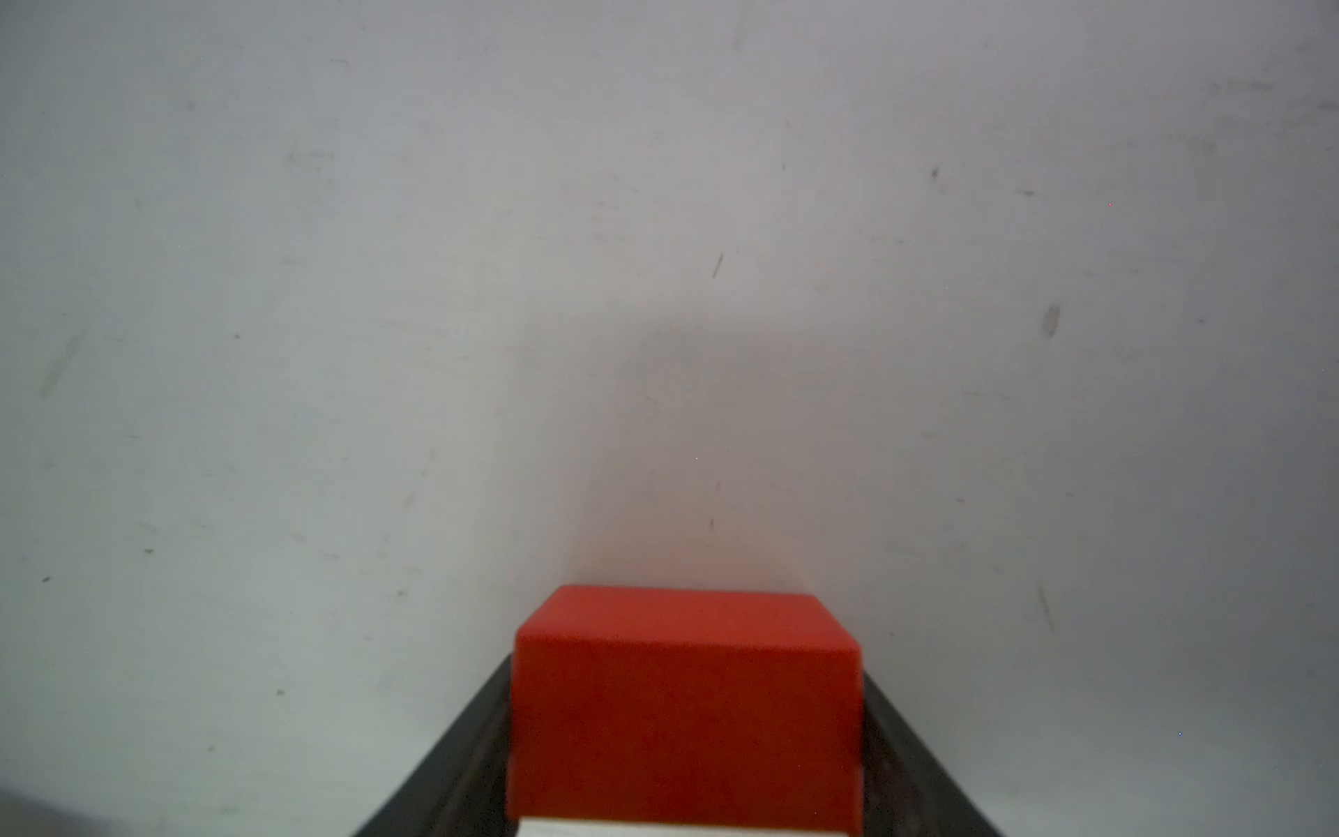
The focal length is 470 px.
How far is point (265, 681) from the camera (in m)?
0.11
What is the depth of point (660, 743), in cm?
7.4
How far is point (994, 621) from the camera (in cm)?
10.6
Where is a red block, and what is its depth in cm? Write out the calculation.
Pixel: (690, 699)
Edges: (512, 700), (862, 716)
Size in the image = √((862 − 512)² + (716 − 700)²) = 350 px
True size ≈ 5.7 cm
Depth = focal length × true size ÷ size in the image = 470 × 5.7 ÷ 350 = 7.7 cm
